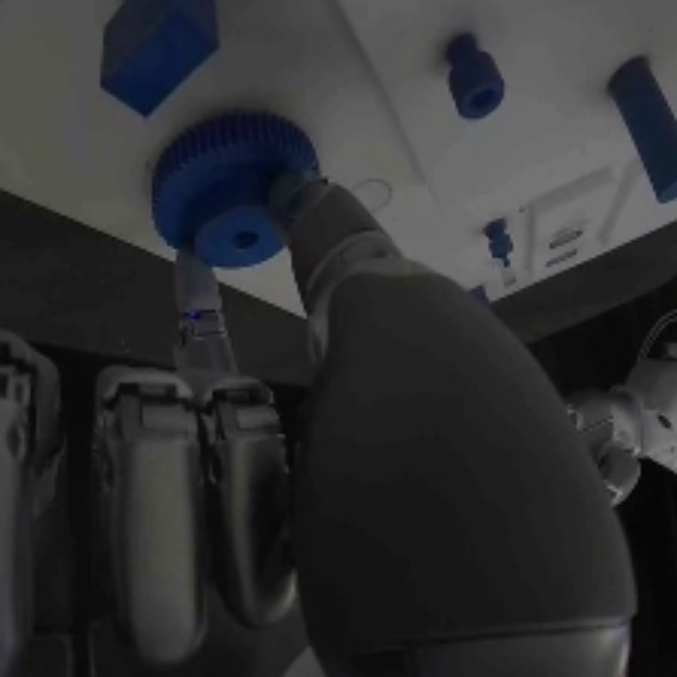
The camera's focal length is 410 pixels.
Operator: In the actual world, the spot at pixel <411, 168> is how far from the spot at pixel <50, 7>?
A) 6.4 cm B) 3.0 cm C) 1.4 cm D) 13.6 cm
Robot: D) 13.6 cm
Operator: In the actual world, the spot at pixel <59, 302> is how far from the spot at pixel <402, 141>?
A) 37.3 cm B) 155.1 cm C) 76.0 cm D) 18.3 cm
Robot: D) 18.3 cm
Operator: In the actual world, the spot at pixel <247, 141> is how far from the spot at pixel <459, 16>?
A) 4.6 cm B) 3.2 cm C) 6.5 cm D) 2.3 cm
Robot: C) 6.5 cm
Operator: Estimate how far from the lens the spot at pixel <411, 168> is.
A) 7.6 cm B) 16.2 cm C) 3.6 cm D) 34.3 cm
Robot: B) 16.2 cm
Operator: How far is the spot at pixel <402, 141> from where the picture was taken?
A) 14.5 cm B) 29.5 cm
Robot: A) 14.5 cm
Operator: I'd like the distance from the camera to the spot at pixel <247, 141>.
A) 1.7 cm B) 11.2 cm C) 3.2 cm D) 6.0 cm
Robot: B) 11.2 cm
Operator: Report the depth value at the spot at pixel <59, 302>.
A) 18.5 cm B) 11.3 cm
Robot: A) 18.5 cm
